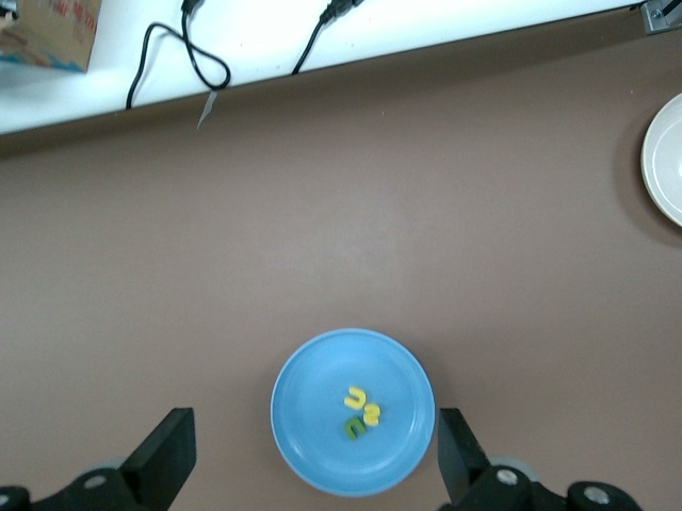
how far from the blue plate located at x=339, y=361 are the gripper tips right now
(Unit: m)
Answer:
Approximately 0.358 m
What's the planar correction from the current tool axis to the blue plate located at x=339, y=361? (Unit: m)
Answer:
0.004 m to the right, 0.095 m down
